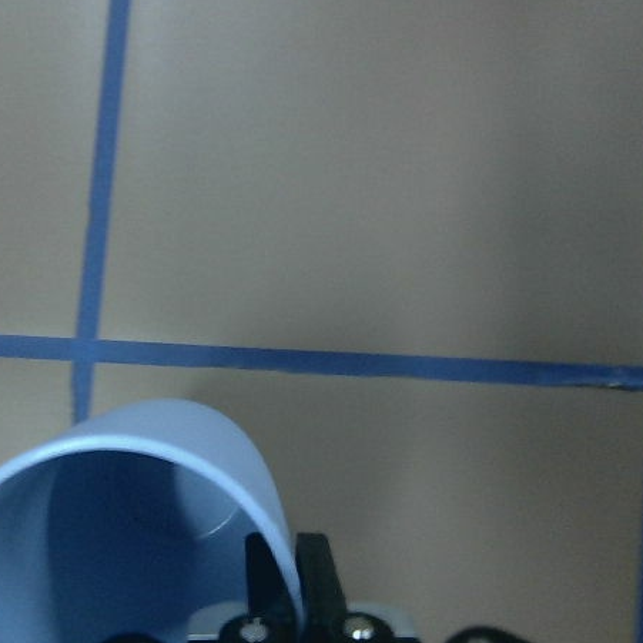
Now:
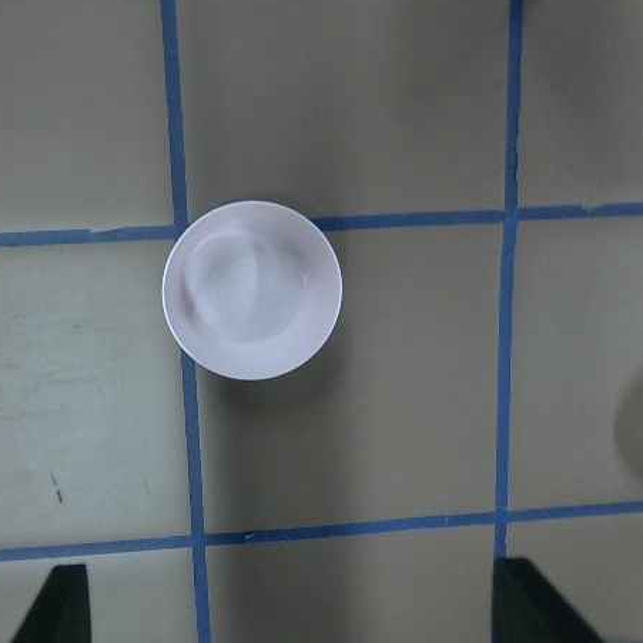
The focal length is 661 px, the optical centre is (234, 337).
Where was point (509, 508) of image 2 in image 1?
out of view
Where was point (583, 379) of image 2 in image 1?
out of view
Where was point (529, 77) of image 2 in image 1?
out of view
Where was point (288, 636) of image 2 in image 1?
out of view
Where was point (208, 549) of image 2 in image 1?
out of view
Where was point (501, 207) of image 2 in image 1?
out of view
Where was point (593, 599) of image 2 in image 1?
out of view
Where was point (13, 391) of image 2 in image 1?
out of view
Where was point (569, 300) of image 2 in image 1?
out of view
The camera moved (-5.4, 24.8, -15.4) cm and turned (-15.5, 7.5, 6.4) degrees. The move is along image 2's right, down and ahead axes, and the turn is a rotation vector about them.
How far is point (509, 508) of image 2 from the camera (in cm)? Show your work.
Same point in image 1: out of view, so can't triangulate
Estimated depth ≈ 52.4 cm
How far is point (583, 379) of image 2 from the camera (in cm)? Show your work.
Same point in image 1: out of view, so can't triangulate
Estimated depth ≈ 50.9 cm
